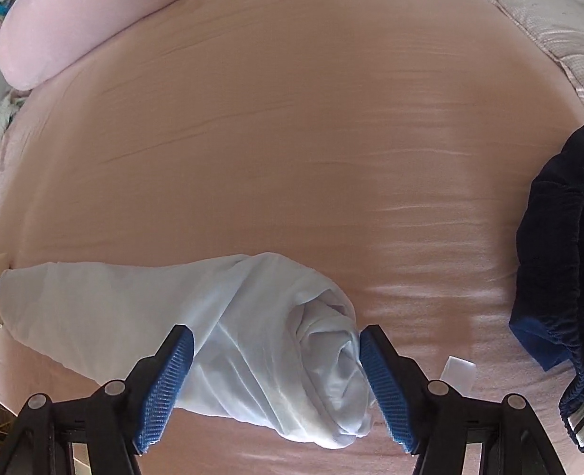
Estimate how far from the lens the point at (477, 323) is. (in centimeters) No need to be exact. Around 16 centimeters.
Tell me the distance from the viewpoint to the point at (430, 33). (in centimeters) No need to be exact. 28 centimeters or so.
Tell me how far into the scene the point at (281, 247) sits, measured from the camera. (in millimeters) I'd estimate 213 millimeters.
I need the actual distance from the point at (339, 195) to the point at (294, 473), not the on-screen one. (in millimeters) Around 202 millimeters.
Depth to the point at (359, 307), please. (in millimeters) Close to 183 millimeters.
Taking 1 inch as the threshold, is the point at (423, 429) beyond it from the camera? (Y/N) Y
